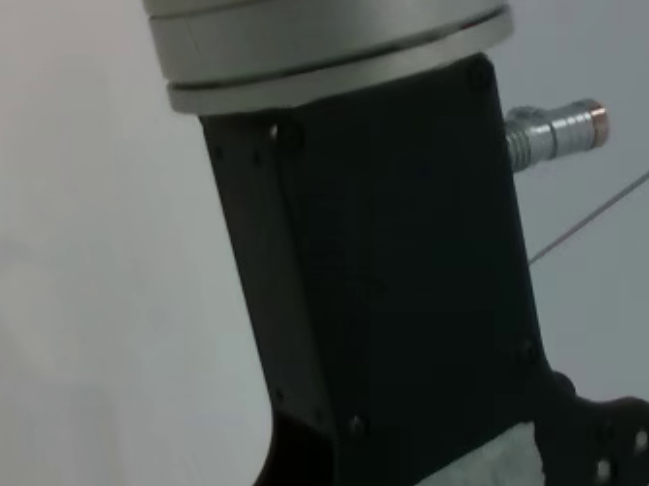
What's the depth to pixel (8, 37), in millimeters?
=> about 327 mm
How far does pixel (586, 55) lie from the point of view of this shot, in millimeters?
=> about 556 mm
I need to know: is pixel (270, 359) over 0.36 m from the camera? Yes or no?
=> no
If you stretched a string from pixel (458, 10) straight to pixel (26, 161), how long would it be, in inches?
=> about 7.9 in
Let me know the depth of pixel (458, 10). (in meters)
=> about 0.147 m
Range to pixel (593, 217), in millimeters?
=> about 532 mm
